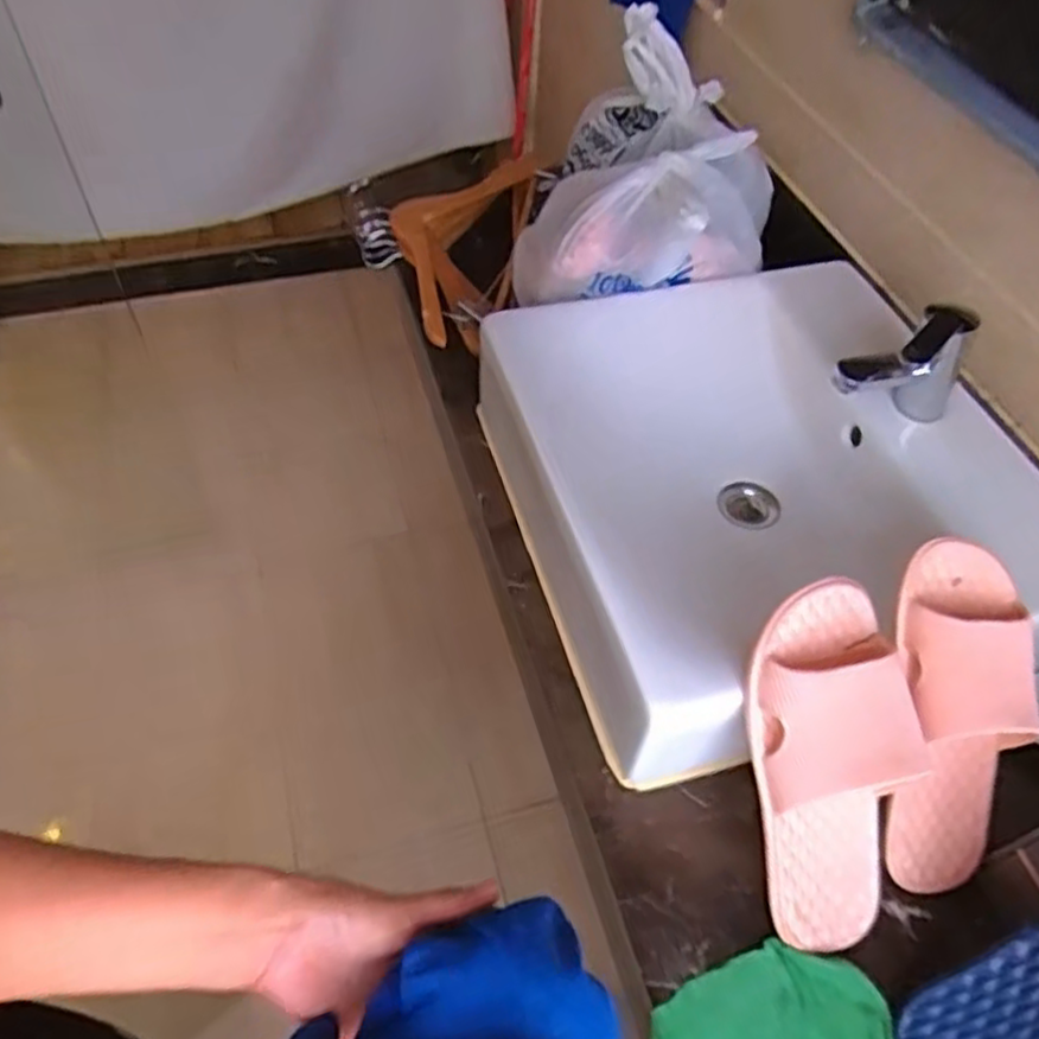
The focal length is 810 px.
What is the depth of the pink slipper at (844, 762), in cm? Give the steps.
Edges: (818, 581), (863, 937)
Actual size across the view ~ 25.0 cm
Apparent size = sqrt((863 - 818)**2 + (937 - 581)**2) = 359 px
Depth = focal length * actual size / apparent size = 810 * 25.0 / 359 = 56.4 cm
